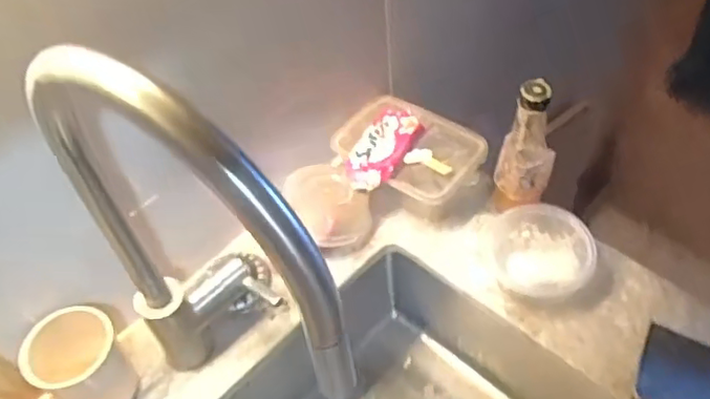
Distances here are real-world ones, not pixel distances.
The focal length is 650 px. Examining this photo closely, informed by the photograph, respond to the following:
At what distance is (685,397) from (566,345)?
4.72 inches

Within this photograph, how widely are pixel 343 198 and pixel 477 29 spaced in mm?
553

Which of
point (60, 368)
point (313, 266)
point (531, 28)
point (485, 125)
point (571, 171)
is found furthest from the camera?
point (571, 171)

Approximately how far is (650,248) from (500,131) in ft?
2.708

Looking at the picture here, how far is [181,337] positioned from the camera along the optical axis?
0.646 meters

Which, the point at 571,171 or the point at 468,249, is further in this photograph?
the point at 571,171

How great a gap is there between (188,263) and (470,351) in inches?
15.83

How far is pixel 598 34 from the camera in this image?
1.346 meters

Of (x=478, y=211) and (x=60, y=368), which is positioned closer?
(x=60, y=368)

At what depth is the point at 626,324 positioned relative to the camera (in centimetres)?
69.2

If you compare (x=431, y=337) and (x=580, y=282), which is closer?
(x=580, y=282)

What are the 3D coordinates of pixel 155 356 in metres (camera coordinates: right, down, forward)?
(-0.219, 0.173, 0.732)

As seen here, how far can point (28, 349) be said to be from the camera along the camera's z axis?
617 millimetres

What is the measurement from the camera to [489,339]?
34.04 inches

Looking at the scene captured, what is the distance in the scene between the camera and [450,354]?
36.58 inches

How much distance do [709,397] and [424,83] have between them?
0.777m

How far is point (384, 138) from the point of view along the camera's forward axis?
2.627ft

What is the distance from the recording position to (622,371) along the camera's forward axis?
652mm

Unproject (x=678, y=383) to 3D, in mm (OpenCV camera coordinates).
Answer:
(317, 180, 629)

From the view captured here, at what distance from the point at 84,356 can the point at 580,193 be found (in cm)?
154.5

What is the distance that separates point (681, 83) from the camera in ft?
4.366

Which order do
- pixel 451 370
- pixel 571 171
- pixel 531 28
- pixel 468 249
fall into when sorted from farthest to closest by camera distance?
pixel 571 171, pixel 531 28, pixel 451 370, pixel 468 249

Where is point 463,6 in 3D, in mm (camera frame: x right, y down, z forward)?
(186, -330, 1113)
